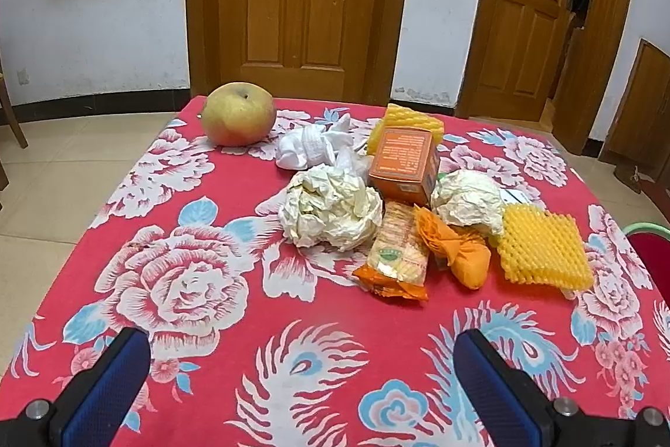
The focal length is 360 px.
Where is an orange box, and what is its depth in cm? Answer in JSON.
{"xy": [404, 168], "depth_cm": 26.8}
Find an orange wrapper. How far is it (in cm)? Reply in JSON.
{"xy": [466, 253], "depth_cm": 23.5}
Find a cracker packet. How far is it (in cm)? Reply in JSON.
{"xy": [398, 261], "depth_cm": 22.6}
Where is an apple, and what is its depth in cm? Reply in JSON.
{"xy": [238, 115], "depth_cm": 32.9}
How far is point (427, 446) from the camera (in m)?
0.154
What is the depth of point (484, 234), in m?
0.272
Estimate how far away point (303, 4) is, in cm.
154.4
